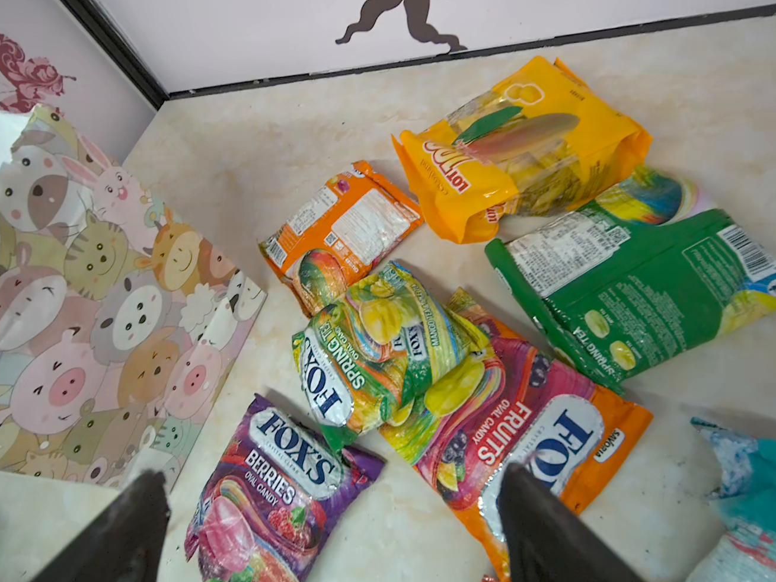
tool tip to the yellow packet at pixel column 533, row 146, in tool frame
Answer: Right by 170mm, up by 19mm, forward by 264mm
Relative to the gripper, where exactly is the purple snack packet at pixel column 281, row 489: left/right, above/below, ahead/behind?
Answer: Left by 35mm, down by 198mm, forward by 139mm
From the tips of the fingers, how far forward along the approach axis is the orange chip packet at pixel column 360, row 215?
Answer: 324mm
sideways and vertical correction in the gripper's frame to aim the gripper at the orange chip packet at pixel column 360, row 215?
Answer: Right by 36mm, down by 58mm
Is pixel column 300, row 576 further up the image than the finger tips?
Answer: No
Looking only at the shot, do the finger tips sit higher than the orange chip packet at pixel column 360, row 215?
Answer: No
